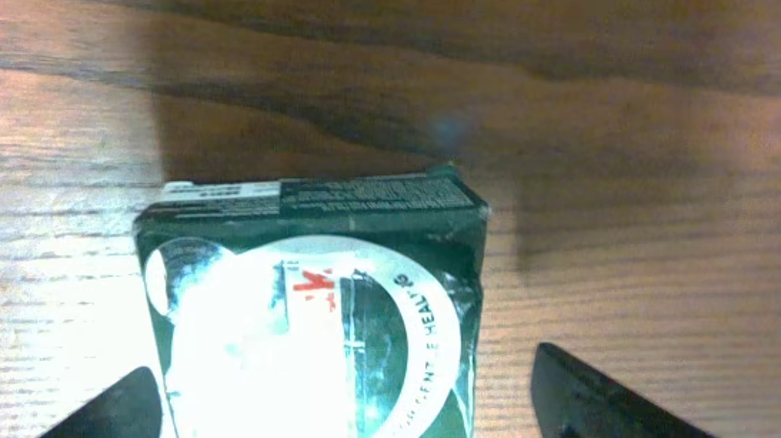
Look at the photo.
(1) Report fingertip-to-dark green Zam-Buk box located at <313, 274> range. No need to be exact.
Solution: 3 cm
